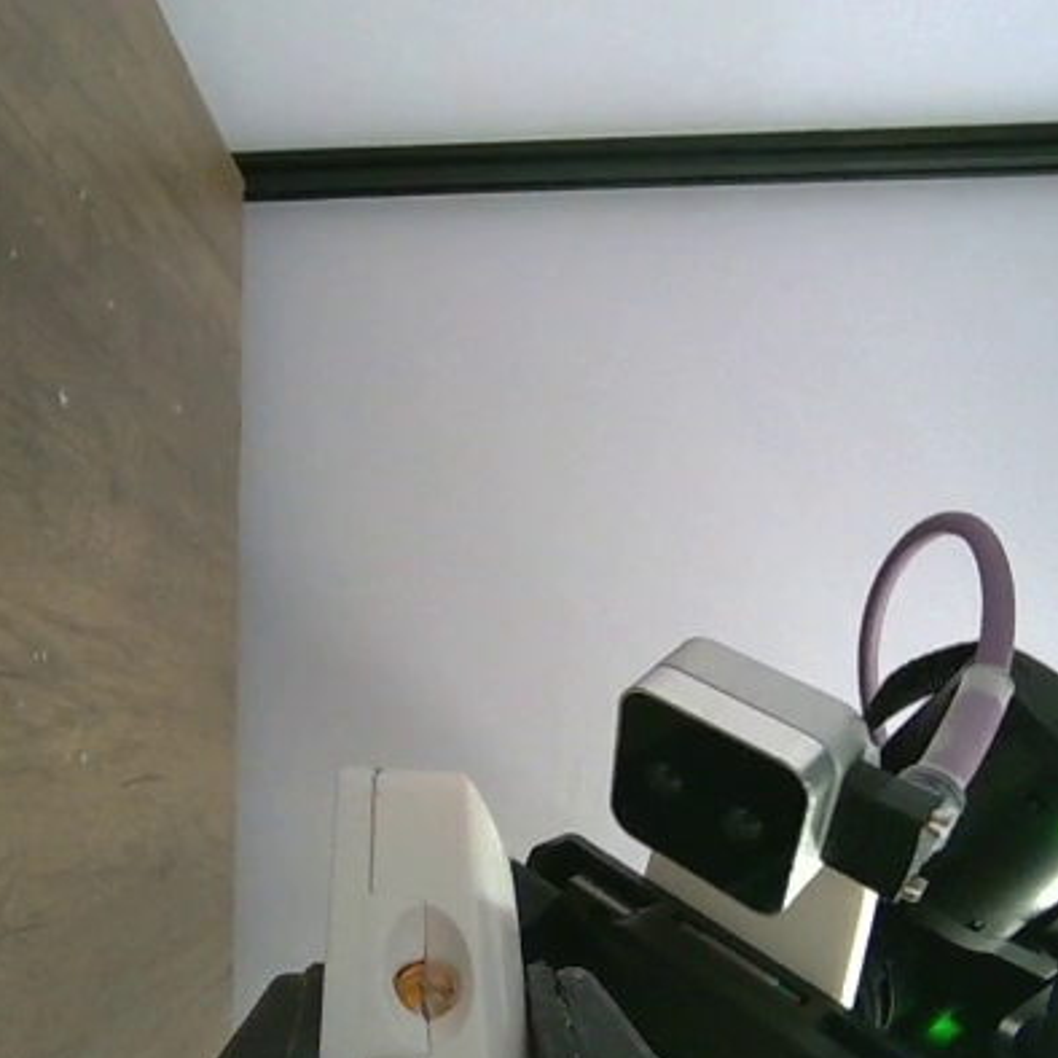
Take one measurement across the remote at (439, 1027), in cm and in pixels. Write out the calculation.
Actual size ≈ 1.6 cm
Endpoints: (320, 1027), (524, 1027)
Size in pixels = 524 - 320 = 204 px
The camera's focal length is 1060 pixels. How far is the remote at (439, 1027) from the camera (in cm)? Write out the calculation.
Depth = focal length × actual size / size in pixels = 1060 × 1.6 / 204 = 8.3 cm
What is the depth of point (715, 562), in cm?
81.6
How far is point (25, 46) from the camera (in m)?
0.445
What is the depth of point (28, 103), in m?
0.447
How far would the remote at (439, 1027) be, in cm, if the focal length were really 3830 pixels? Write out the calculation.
Depth = focal length × actual size / size in pixels = 3830 × 1.6 / 204 = 30.0 cm
